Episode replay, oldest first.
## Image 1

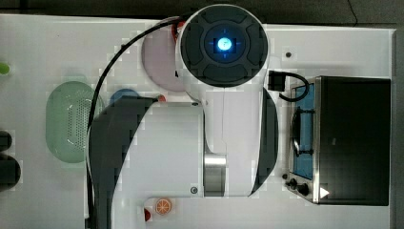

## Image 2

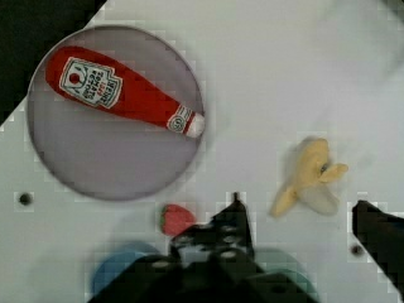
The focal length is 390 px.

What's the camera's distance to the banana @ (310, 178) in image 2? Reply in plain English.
The distance between the lens and the banana @ (310, 178) in image 2 is 21.8 in.
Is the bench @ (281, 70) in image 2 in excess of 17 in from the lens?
yes
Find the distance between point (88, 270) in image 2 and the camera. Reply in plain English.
From where the picture was taken, point (88, 270) in image 2 is about 22.2 in away.
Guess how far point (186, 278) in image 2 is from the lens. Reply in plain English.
Looking through the camera, point (186, 278) in image 2 is about 4.3 in away.
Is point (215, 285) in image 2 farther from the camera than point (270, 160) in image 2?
no
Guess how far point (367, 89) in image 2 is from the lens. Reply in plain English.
Point (367, 89) in image 2 appears at a camera distance of 21.7 in.
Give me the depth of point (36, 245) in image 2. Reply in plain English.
The photo places point (36, 245) in image 2 at a depth of 22.5 in.
